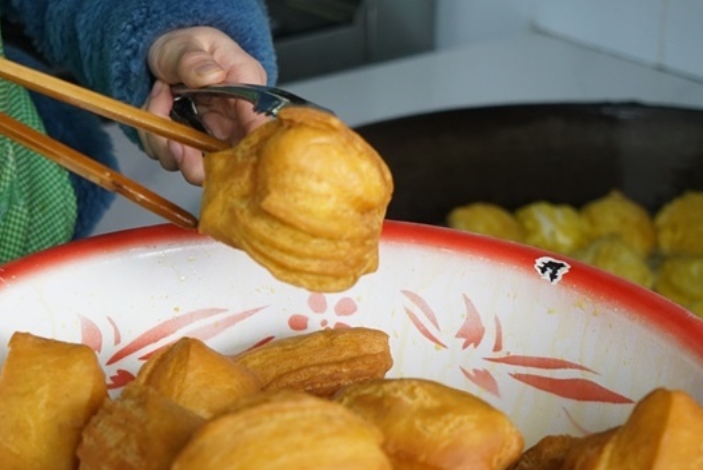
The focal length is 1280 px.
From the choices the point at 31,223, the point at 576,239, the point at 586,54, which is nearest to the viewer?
the point at 31,223

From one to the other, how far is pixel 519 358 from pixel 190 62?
30 cm

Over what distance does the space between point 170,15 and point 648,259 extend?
56cm

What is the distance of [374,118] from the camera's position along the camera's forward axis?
136cm

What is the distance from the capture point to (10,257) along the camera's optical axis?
96 centimetres

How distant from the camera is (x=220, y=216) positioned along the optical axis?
2.03 ft

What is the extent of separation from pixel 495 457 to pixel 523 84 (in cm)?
98

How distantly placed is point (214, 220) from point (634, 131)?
0.73 meters

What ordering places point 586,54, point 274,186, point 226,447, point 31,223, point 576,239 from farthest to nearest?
point 586,54, point 576,239, point 31,223, point 274,186, point 226,447

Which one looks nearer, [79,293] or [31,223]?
[79,293]

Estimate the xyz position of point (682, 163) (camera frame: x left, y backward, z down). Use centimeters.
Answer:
(-32, -128, -7)

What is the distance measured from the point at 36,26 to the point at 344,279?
0.55 m

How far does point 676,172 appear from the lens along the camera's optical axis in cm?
128

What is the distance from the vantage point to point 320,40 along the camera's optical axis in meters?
1.65

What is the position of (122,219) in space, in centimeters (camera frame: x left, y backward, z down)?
(21, -118, -1)

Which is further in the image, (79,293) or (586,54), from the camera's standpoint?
(586,54)

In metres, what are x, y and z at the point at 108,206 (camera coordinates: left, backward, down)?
(0.22, -1.15, -0.03)

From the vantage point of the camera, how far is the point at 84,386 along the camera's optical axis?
22.4 inches

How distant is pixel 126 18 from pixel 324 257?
0.38 meters

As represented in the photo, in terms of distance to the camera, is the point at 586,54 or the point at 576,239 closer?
the point at 576,239

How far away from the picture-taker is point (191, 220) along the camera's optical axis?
0.67 metres

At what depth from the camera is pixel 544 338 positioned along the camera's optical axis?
66 cm

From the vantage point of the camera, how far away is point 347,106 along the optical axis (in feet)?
4.58
